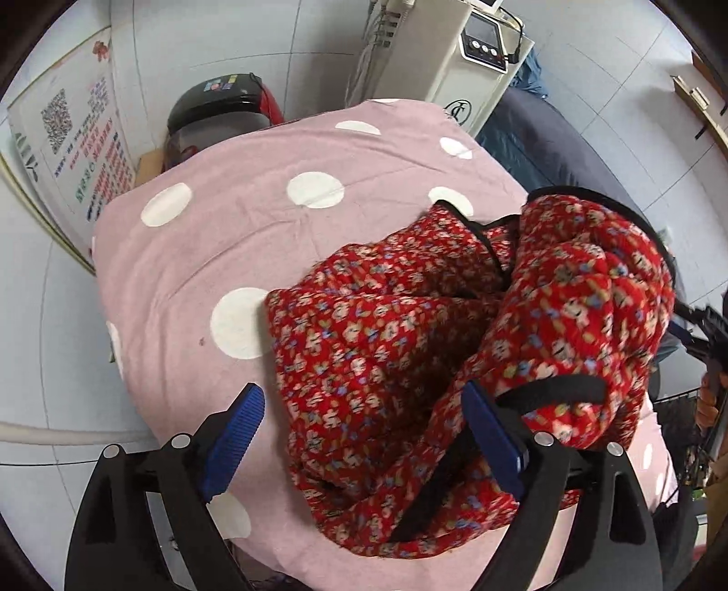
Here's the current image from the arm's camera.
Operator: Between the spot at pixel x=243, y=516 and the spot at pixel x=164, y=416, how far is it? Answer in mm.
Robot: ~122 mm
Operator: Is the separation between the spot at pixel x=164, y=416 and the camera under 300 mm? Yes or no?
Robot: yes
Operator: depth from camera for the spot at pixel x=192, y=173
Answer in mm.
Robot: ~302 mm
Operator: The spot at pixel x=133, y=367 is further than the spot at pixel x=243, y=516 by how much? Answer in mm.
Robot: ~48 mm
Operator: Give an estimate of the distance between the spot at pixel x=133, y=367 and the spot at pixel x=257, y=327. Answer in mm.
Robot: ~149 mm
Operator: Determine the distance from the spot at pixel x=453, y=229 to the spot at pixel x=192, y=173. Answer in mm.
Robot: ~359 mm
Operator: Would you say the spot at pixel x=257, y=327 or the spot at pixel x=488, y=201 is farther from the camera?
Robot: the spot at pixel x=488, y=201
Operator: Check whether the distance from the camera to the spot at pixel x=453, y=229 is below 130 mm. Yes or no?
Robot: no
